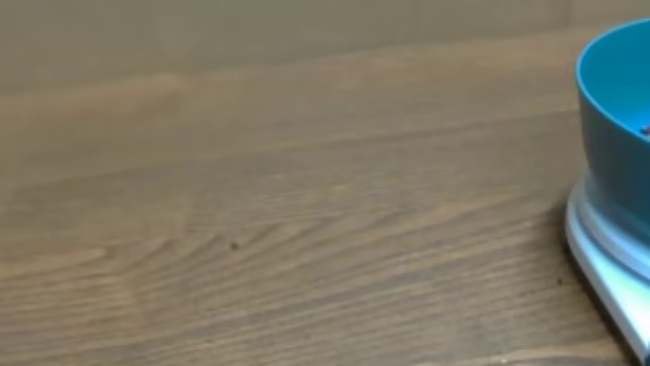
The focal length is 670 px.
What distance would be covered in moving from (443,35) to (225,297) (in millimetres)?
370

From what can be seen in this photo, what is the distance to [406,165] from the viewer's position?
17.56 inches

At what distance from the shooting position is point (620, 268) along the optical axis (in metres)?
0.32

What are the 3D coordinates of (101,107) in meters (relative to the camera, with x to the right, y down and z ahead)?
(-0.187, -0.063, 0.555)

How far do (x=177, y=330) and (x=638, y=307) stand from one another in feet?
0.71

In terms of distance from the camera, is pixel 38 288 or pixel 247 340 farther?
pixel 38 288

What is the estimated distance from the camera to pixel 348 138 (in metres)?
0.48

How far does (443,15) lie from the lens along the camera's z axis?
0.61 metres

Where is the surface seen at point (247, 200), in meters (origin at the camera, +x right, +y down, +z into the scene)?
(-0.049, 0.011, 0.427)

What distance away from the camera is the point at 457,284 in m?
0.35

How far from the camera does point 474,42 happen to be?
0.60m

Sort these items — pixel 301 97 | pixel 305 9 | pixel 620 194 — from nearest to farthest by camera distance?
pixel 620 194 → pixel 301 97 → pixel 305 9

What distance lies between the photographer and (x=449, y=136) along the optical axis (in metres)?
0.47

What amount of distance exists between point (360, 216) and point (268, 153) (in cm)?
10.2

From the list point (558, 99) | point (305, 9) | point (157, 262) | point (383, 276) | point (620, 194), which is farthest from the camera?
point (305, 9)

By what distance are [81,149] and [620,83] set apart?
14.65 inches

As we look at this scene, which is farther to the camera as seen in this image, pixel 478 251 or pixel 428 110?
pixel 428 110

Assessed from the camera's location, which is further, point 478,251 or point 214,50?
point 214,50

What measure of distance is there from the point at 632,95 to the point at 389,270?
164 millimetres

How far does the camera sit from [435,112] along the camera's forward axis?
0.50 meters

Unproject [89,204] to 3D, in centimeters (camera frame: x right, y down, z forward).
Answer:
(-15.4, 1.4, 43.6)

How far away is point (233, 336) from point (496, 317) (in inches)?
5.06

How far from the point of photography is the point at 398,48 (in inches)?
23.99
